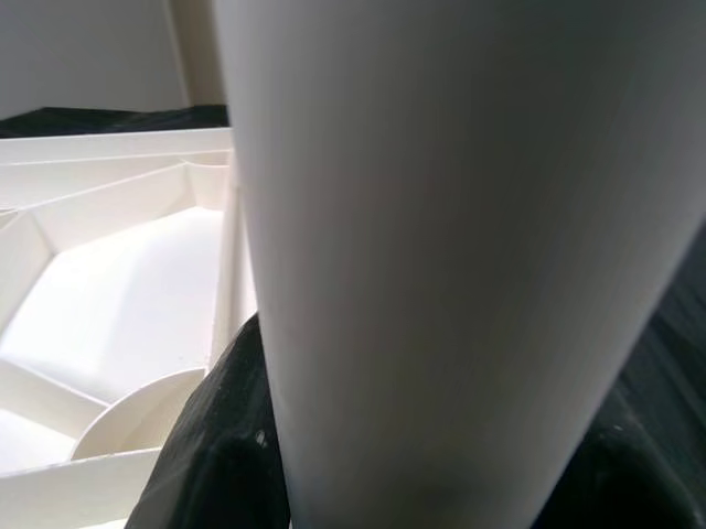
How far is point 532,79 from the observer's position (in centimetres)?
3.9

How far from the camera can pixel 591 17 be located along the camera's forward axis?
1.50 inches

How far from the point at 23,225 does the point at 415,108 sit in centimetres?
25.4

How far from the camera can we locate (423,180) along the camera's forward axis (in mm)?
43

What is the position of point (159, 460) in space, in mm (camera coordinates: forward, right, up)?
(62, -27, -28)

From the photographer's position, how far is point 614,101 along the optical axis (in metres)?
0.040

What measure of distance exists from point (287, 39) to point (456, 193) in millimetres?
22

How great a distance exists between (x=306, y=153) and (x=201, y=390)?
40 mm

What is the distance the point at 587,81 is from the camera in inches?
1.53

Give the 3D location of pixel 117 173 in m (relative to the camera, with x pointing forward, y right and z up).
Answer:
(0.262, -0.138, 0.051)

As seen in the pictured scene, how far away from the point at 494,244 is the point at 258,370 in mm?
37

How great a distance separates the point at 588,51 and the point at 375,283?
0.029m

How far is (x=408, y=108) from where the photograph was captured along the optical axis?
0.040 meters

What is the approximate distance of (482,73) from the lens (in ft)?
0.126

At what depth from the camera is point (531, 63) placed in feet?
0.125

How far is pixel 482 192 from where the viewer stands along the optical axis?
43 mm

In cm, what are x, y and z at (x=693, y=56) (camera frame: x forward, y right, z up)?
(4.0, 3.1, 1.8)
